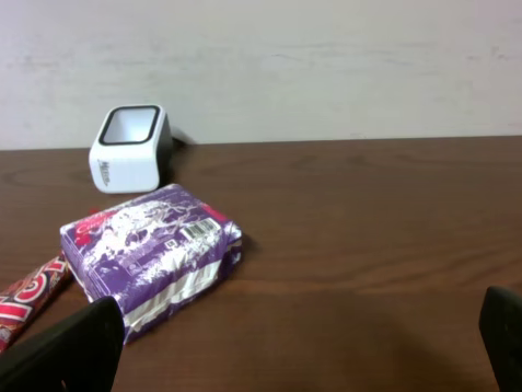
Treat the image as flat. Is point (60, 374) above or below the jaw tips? Point (60, 374) appears below the jaw tips in the image.
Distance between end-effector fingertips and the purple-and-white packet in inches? About 8.6 in from the purple-and-white packet.
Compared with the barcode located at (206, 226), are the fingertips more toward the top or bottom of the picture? The fingertips are closer to the bottom edge than the barcode located at (206, 226).
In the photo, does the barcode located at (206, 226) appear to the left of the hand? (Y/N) Y.
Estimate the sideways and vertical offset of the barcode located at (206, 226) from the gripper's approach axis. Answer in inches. The gripper should go 3.1 in left and 3.2 in down.
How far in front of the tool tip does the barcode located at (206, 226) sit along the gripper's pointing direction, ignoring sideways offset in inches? Close to 7.9 in.
